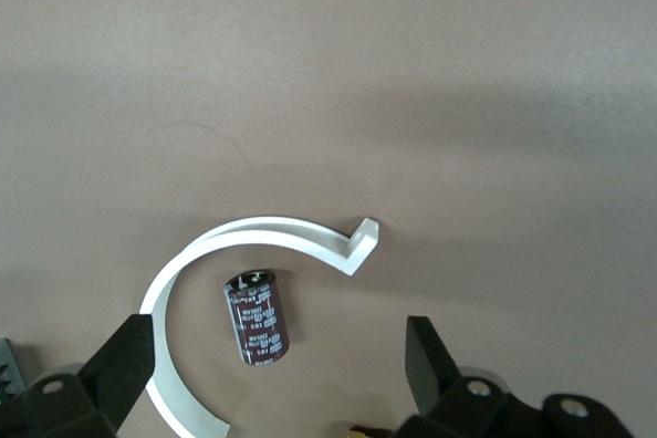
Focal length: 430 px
**what's the in-plane offset to the white curved plastic strip at 188,418 from the tool tip's line
A. left: 6 cm, up: 10 cm B. right: 6 cm, down: 10 cm C. left: 6 cm, down: 10 cm D. right: 6 cm, up: 10 cm**
C. left: 6 cm, down: 10 cm

**Is the pointing axis of your fingers within 3.1 cm of the capacitor at 252,291?
A. No B. Yes**
B. Yes

**Tell me whether the jaws would still fall short of the capacitor at 252,291 once pushed 10 cm along their axis.
A. No B. Yes**
A. No

